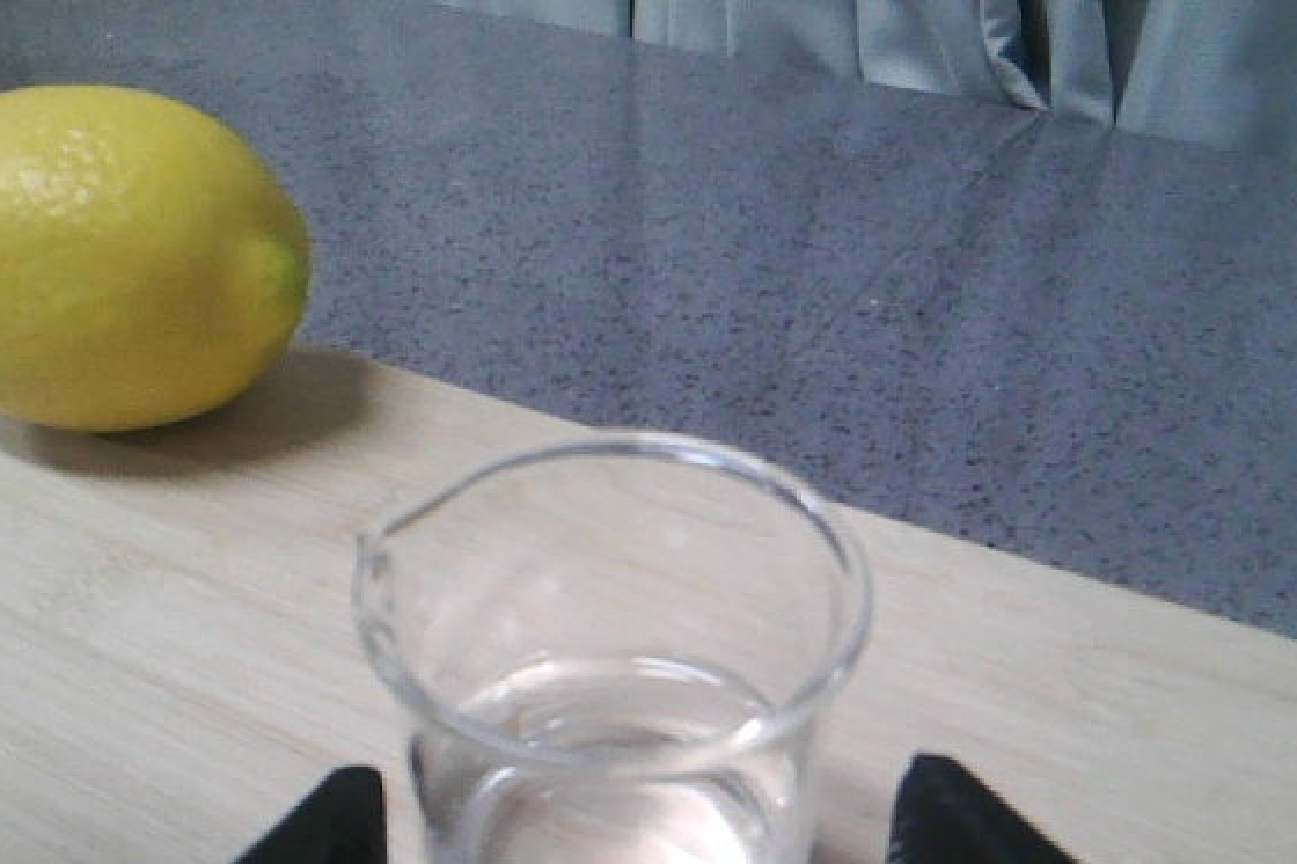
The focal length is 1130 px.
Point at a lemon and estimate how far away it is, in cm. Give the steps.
Position in the image: (107, 255)
Edges: (107, 86), (107, 429)
Apparent size = 429 - 86 = 343 px
Physical size ≈ 6.3 cm
Distance from the camera = focal length · physical size / apparent size = 1130 · 6.3 / 343 = 20.8 cm
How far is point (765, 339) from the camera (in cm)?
31.2
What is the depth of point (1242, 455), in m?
0.27
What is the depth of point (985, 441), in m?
0.27
